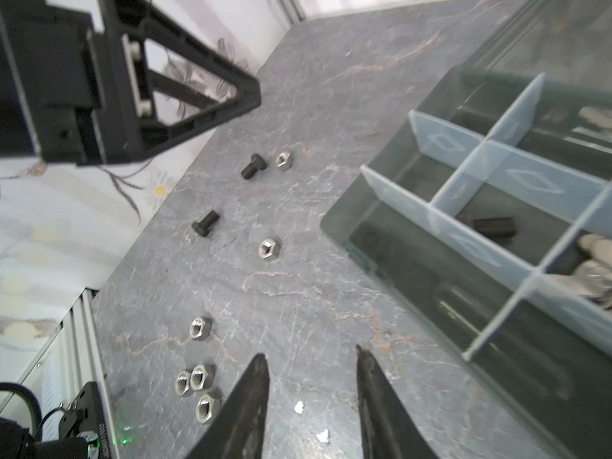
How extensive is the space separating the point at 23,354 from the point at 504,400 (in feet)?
2.54

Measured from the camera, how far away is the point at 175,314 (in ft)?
1.24

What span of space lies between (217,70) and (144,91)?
4.1cm

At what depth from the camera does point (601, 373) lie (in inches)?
6.10

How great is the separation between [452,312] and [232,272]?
26.1cm

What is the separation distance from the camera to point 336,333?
0.816 ft

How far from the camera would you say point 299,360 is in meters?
0.26

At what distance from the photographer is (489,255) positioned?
172mm

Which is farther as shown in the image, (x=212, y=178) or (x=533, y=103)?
(x=212, y=178)

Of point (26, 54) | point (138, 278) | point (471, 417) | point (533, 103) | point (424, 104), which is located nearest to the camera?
point (26, 54)

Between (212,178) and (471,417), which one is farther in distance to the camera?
(212,178)

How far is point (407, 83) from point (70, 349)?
27.03 inches

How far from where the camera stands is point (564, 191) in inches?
6.61

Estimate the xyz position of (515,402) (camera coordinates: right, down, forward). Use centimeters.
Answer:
(13.6, 10.5, 16.9)

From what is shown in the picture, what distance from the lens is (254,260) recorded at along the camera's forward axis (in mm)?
341

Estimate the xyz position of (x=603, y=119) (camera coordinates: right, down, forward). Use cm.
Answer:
(21.4, -7.4, 17.9)

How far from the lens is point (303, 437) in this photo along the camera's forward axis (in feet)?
0.75

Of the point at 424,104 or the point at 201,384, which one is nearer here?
the point at 424,104

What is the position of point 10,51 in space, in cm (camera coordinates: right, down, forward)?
(-10.1, -5.7, 8.9)

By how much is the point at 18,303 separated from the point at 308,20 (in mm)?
766

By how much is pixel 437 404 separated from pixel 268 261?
0.697 ft

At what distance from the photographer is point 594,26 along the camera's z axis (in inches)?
9.16

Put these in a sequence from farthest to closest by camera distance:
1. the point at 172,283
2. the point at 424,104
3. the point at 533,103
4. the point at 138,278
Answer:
the point at 138,278 → the point at 172,283 → the point at 424,104 → the point at 533,103
